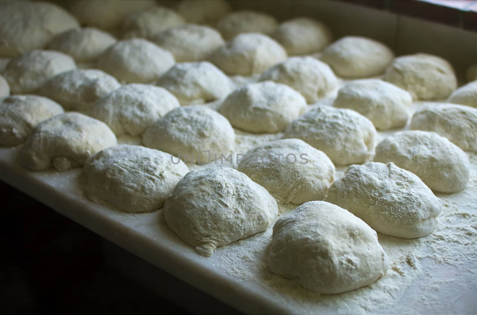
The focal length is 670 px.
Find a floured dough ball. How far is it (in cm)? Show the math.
Location: (326, 248)
Endpoints: (272, 235), (387, 265)
Size in the image = sqrt((387 - 272)**2 + (265 - 235)**2) = 119 px
Actual size ~ 12.0 cm
Distance from the camera = focal length * actual size / size in the image = 670 * 12.0 / 119 = 67.6 cm
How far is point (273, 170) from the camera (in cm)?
80.7
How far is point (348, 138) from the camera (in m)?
0.87
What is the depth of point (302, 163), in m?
0.81
